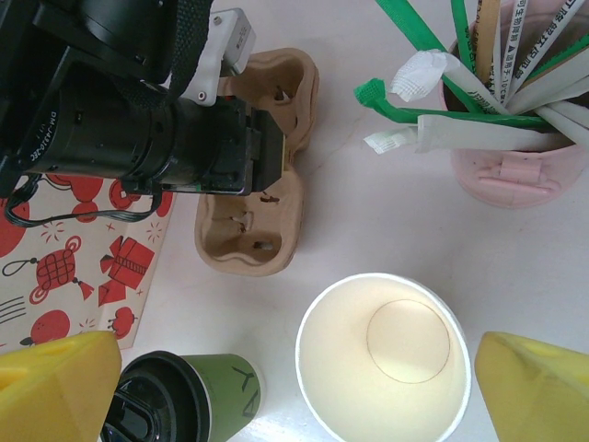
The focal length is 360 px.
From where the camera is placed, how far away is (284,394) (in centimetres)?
32.9

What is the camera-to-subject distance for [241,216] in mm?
375

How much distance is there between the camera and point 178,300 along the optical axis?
1.331ft

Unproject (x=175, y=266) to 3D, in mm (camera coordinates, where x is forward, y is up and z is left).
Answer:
(418, -53, 136)

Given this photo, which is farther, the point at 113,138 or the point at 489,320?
the point at 489,320

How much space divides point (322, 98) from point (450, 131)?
25.5 cm

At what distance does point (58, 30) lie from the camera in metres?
0.129

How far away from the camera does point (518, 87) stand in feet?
0.742

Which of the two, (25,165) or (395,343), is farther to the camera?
(395,343)

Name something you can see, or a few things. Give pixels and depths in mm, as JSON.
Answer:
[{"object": "lidless green cup", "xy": [382, 359], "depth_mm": 277}]

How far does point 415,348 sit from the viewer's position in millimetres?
268

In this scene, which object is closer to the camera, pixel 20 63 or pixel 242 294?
pixel 20 63

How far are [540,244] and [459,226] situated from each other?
57 mm

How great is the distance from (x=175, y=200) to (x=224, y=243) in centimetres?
11.9

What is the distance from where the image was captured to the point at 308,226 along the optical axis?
353mm

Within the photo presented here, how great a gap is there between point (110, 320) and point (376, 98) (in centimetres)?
37.2

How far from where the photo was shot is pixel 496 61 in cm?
20.8

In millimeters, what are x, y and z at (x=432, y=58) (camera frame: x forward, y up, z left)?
(122, 55, -47)
